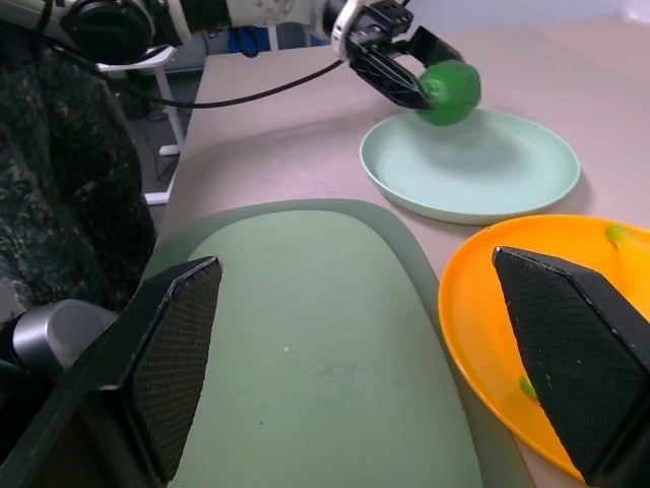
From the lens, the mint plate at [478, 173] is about 372mm away.
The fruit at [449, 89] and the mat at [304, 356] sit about 251mm from each other.
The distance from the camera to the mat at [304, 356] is 240mm.
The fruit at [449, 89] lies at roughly 338mm from the camera.
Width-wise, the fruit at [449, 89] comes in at 50mm.
